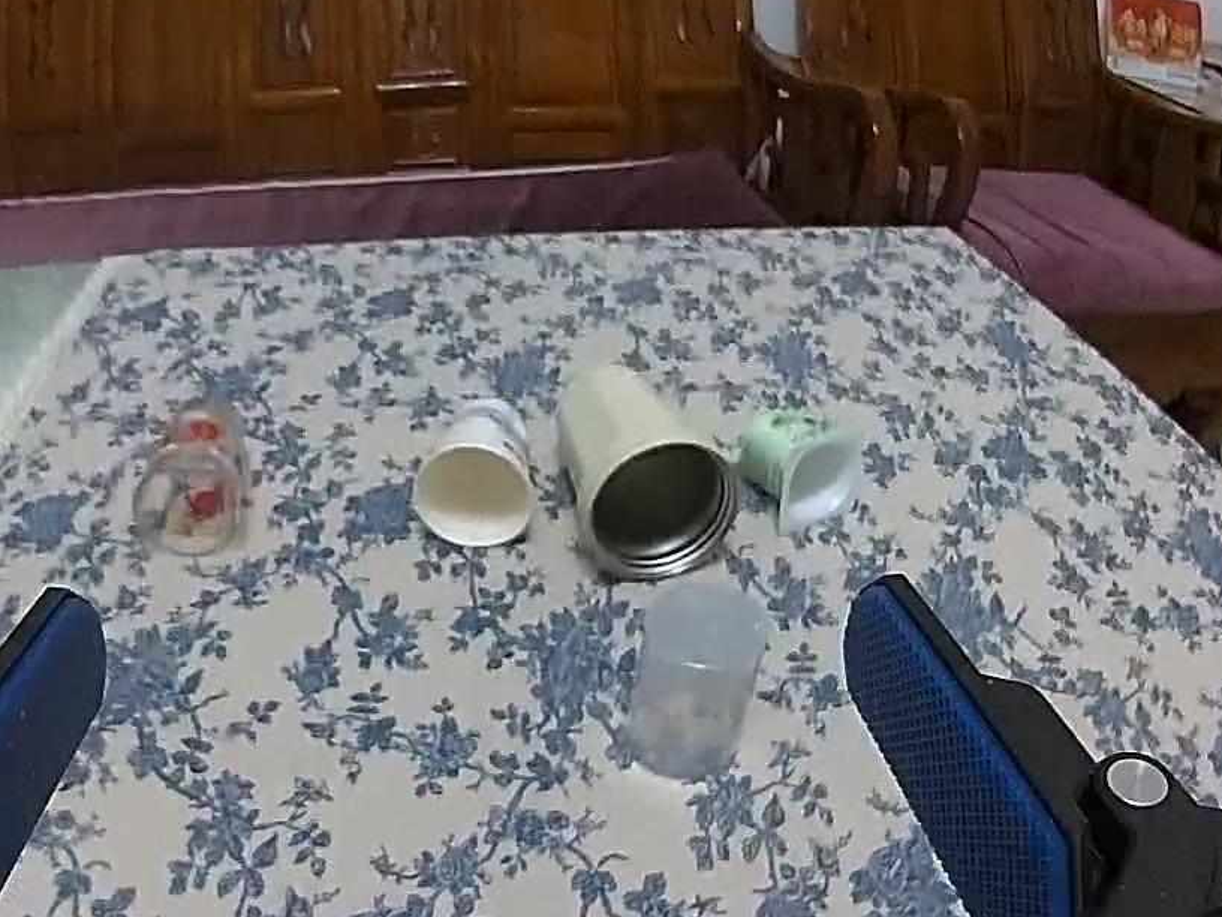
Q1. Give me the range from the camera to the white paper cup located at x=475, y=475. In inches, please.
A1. 21.3in

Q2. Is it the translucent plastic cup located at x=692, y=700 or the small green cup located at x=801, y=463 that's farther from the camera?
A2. The small green cup

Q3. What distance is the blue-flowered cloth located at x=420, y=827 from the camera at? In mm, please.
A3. 373mm

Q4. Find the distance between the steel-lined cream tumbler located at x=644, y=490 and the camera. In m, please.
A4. 0.540m

